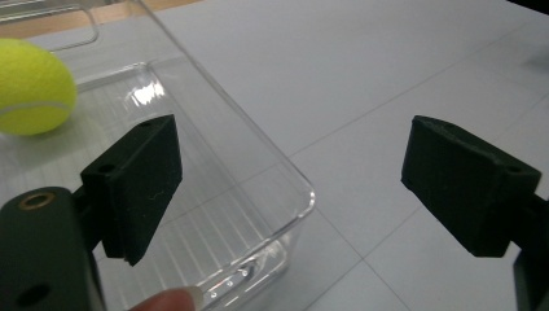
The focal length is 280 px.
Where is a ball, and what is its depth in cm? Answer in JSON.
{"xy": [30, 88], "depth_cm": 18.5}
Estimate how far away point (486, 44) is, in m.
0.383
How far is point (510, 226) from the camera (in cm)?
7.0
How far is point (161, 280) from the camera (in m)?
0.163
